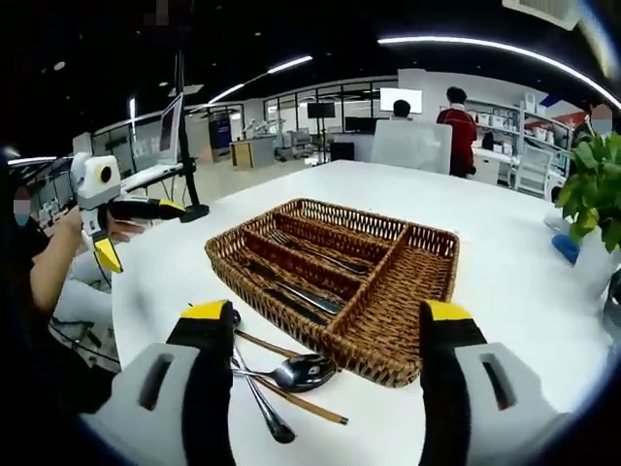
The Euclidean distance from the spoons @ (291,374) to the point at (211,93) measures 6.6 metres.
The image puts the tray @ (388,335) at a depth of 0.2 metres.
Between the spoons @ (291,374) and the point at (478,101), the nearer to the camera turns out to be the spoons @ (291,374).
